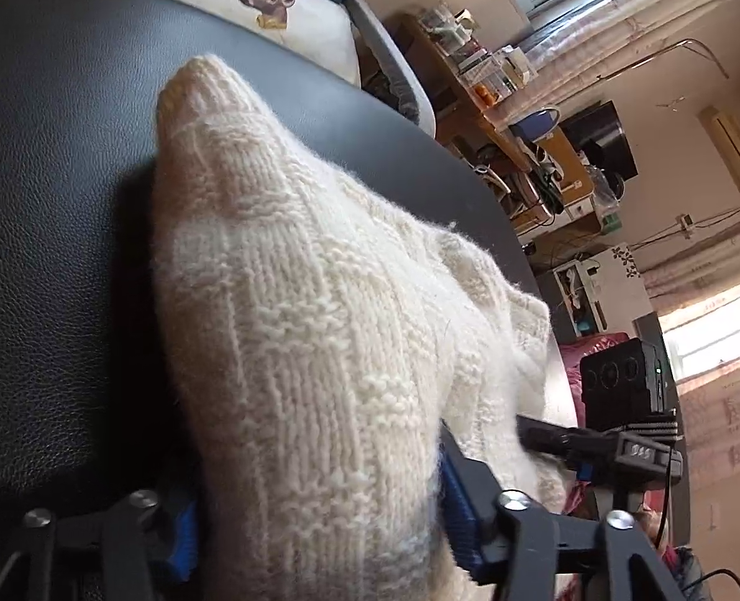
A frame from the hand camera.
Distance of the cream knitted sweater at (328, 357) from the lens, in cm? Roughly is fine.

9

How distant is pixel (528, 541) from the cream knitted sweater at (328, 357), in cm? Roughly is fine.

6

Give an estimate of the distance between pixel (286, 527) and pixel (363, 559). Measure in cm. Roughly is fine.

2

